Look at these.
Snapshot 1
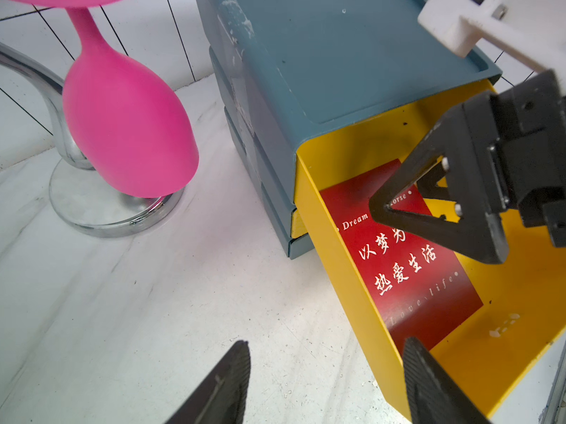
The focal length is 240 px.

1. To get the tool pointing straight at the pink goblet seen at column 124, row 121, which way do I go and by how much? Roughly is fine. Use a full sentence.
Lining up the fingers on the pink goblet seen at column 124, row 121 means moving them 13 centimetres to the left and 7 centimetres up.
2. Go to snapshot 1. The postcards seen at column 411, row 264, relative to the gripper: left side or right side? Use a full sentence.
To line up with the postcards seen at column 411, row 264, the gripper must shift right.
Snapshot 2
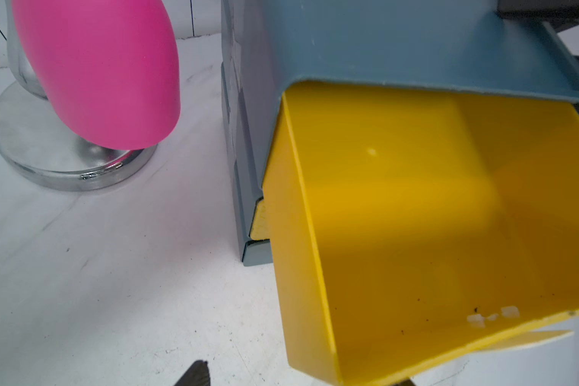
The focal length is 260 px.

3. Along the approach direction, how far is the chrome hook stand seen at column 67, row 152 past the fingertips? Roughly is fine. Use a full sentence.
The forward offset of the chrome hook stand seen at column 67, row 152 from the gripper's fingertips along the gripper's pointing direction is 19 centimetres.
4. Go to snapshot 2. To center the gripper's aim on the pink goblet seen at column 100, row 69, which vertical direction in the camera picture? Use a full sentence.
For pointing at the pink goblet seen at column 100, row 69, the required shift in the wrist image is up.
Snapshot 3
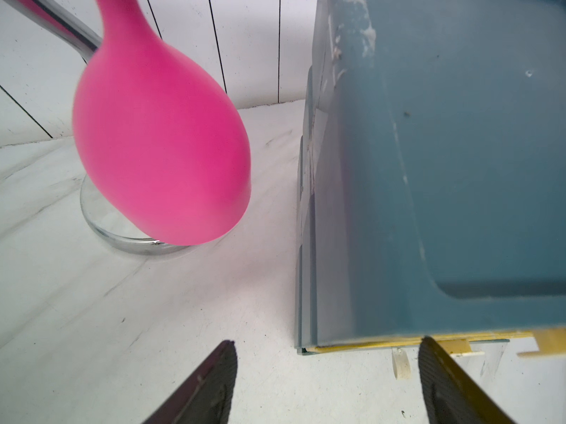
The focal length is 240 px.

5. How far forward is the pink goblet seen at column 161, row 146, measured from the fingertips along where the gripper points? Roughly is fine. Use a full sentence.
In the gripper's forward direction, the gap from the tips to the pink goblet seen at column 161, row 146 measures 3 centimetres.
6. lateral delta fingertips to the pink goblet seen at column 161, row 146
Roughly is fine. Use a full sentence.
Taken left-right from the claw, the pink goblet seen at column 161, row 146 is located 6 centimetres to the left.
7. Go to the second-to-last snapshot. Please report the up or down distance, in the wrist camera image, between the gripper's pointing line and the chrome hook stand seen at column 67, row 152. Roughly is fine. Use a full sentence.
In the tool frame, the up-or-down offset from the tool line to the chrome hook stand seen at column 67, row 152 is 3 centimetres up.
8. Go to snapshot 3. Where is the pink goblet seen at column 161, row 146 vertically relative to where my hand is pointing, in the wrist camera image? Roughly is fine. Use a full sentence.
In the wrist camera image, the vertical offset of the pink goblet seen at column 161, row 146 from the gripper's pointing line is 7 centimetres up.
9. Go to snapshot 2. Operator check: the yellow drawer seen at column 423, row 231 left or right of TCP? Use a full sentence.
To reach the yellow drawer seen at column 423, row 231, the hand has to go right.
